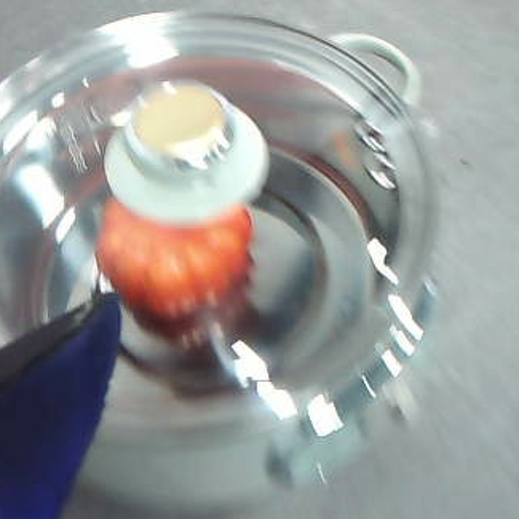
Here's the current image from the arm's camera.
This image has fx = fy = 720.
### To centre the pot @ (158, 470) in the photo, should the pot @ (158, 470) be slid right or left, as seen from the camera?
right

### Suppose the orange-red pumpkin @ (174, 262) and a cup placed at the exact middle of the image trade positions. Which way does the orange-red pumpkin @ (174, 262) travel, left or right?
right

